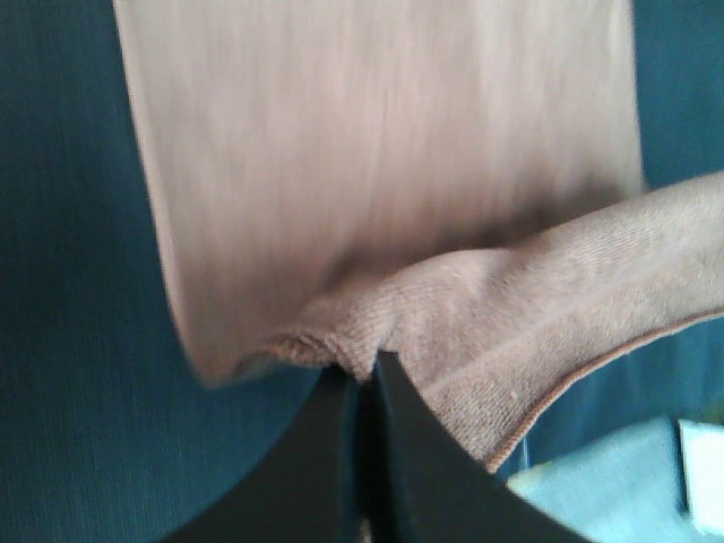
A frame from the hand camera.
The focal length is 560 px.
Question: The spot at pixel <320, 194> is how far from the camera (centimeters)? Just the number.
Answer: 22.3

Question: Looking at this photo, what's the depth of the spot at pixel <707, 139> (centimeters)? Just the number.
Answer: 43.3

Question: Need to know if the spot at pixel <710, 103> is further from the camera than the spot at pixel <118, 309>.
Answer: yes

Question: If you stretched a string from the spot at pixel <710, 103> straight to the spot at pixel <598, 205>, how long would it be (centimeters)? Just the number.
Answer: 18.2

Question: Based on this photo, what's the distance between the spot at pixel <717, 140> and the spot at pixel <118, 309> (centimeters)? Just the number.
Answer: 45.8

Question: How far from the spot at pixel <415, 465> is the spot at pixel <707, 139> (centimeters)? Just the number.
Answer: 45.5

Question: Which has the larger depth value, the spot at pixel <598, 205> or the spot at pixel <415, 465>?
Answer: spot at pixel <598, 205>

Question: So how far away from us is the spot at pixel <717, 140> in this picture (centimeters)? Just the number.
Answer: 44.4

